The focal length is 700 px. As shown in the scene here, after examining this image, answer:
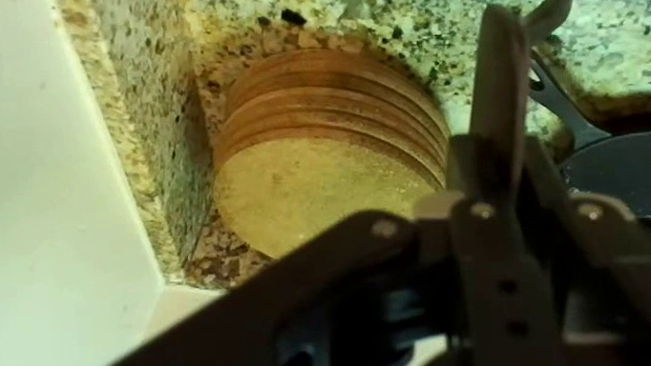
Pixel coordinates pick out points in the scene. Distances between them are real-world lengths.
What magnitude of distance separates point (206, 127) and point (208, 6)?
137mm

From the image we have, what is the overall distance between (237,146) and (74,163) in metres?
0.105

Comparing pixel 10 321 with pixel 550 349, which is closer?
pixel 550 349

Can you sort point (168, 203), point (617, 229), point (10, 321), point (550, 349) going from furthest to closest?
point (168, 203) > point (10, 321) > point (617, 229) > point (550, 349)

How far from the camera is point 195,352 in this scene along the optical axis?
0.306 ft

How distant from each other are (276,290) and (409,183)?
38.8 cm

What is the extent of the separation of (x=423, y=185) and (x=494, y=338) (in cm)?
40.2

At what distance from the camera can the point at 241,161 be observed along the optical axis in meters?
0.502

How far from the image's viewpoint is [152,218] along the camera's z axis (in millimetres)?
583

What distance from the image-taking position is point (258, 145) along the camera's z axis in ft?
1.581

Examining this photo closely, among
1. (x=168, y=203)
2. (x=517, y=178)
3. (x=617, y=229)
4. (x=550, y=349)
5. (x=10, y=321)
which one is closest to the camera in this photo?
(x=550, y=349)

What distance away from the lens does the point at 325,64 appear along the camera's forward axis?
487mm

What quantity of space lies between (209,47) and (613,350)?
469mm

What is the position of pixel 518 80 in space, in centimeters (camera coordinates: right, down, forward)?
(4.1, -2.2, 14.5)

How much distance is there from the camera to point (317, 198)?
0.524m

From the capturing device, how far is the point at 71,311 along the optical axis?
513 millimetres

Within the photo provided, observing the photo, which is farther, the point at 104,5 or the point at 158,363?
the point at 104,5

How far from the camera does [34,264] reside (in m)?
0.450

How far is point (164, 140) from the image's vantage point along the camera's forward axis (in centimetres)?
53.1

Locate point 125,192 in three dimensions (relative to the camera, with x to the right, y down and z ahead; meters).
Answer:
(-0.152, 0.006, 0.549)

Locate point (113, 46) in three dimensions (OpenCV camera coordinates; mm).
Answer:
(-125, -82, 419)

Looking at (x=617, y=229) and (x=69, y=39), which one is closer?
(x=617, y=229)

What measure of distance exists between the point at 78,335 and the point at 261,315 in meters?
0.473
